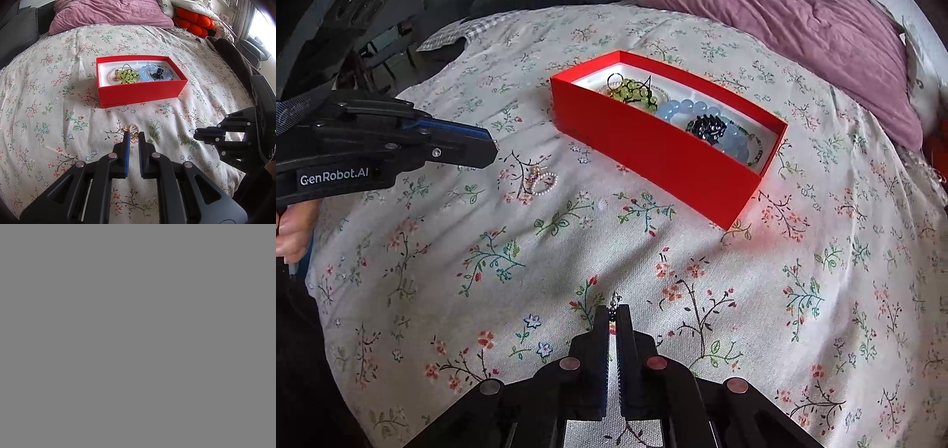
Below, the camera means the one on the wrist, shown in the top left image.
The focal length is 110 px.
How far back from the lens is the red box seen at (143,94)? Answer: About 196 mm.
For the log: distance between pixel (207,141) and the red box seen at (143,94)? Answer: About 146 mm.
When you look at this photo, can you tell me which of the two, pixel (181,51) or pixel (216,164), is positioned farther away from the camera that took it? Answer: Pixel (181,51).
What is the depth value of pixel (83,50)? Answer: About 272 mm.
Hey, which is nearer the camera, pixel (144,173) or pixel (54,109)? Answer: Pixel (144,173).
